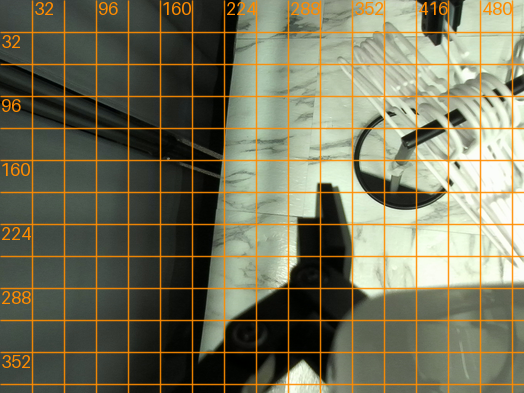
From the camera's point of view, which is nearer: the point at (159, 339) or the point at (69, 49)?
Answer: the point at (69, 49)
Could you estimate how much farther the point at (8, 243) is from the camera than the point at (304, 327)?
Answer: about 36.6 centimeters
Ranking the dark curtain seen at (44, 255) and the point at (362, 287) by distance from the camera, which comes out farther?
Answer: the point at (362, 287)
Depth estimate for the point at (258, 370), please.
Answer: about 9.3 centimeters
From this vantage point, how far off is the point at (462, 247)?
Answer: about 58.2 centimeters
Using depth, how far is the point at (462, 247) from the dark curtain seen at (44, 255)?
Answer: about 57.5 centimeters
